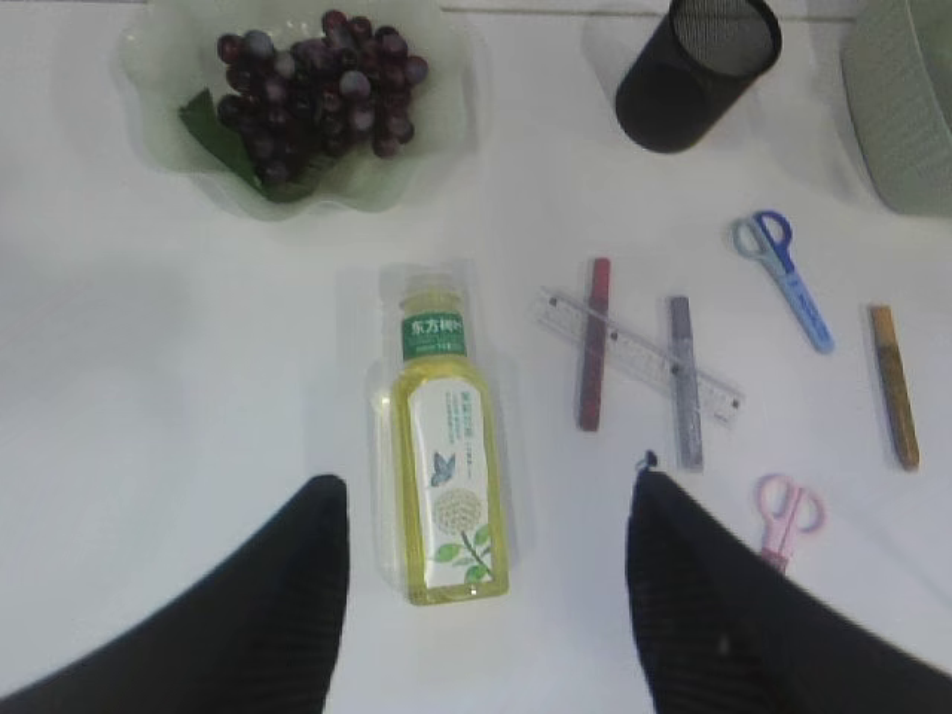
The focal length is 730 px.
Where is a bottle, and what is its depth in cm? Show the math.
Pixel: (444, 438)
Edges: (395, 443), (493, 433)
Apparent size = √((493 − 395)² + (443 − 433)²) = 99 px
Actual size ≈ 5.8 cm
Distance from the camera = focal length × actual size ÷ apparent size = 730 × 5.8 ÷ 99 = 42.8 cm
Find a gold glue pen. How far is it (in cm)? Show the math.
Pixel: (884, 330)
Edges: (879, 304), (910, 468)
Apparent size = √((910 − 879)² + (468 − 304)²) = 167 px
Actual size ≈ 12.6 cm
Distance from the camera = focal length × actual size ÷ apparent size = 730 × 12.6 ÷ 167 = 55.1 cm
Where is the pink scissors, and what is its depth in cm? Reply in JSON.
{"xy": [792, 509], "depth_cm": 52.0}
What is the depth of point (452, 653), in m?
0.453
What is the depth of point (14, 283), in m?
0.462
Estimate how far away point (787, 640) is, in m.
0.073
